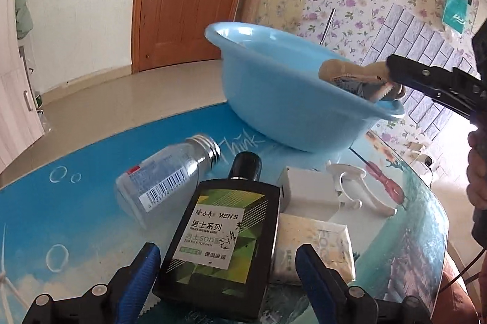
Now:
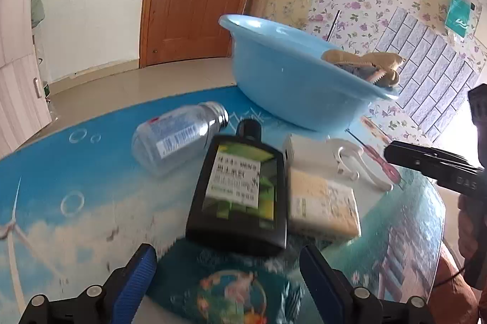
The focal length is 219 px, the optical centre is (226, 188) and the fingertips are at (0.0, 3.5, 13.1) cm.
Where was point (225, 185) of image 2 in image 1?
[195, 245]
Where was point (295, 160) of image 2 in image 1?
[292, 197]
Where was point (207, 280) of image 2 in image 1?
out of view
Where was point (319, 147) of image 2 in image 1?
[318, 180]
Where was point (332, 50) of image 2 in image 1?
[331, 60]
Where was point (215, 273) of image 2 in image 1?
out of view
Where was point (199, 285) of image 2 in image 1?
out of view
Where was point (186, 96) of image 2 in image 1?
[175, 119]
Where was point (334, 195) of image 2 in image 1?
[325, 238]
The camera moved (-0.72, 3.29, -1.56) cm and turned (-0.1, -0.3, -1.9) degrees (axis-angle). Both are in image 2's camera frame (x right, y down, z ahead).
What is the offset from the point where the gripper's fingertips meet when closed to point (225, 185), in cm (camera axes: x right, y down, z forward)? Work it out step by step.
Match in image 1: (195, 245)
Lens distortion: small
Without the rotation = (195, 245) rotated by (0.1, 0.3, 1.9) degrees = (194, 244)
Parallax in y = 244 - 185 = 59 px
Pixels from centre = 244 - 188 = 56 px
Depth = (focal length × move down - pixels from centre × move ahead) / parallax = (219 × 3.29 - 56 × (-1.56)) / 59 = (720.51 - (-87.36)) / 59 = 807.87 / 59 = 13.7 cm
Right of the camera = (x - centre x) × depth / focal length = (225 - 226) × 13.7 / 219 = -0.1 cm
Down from the camera = (y - centre y) × depth / focal length = (185 - 188) × 13.7 / 219 = -0.2 cm
Offset = (right, down, depth) - fingertips = (-0.1, -0.2, 13.7) - (0.0, 3.5, 13.1) = (-0.1, -3.7, 0.6) cm
Would the fingertips close on that exact spot? no
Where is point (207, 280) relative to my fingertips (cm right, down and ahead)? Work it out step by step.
Match in image 1: out of view, so can't triangulate
Estimated depth ≈ 11.9 cm
Right of the camera ≈ -1.1 cm
Down from the camera ≈ 5.3 cm
Offset = (right, down, depth) - fingertips = (-1.1, 5.3, 11.9) - (0.0, 3.5, 13.1) = (-1.1, 1.8, -1.2) cm
Would the fingertips close on that exact spot? maybe
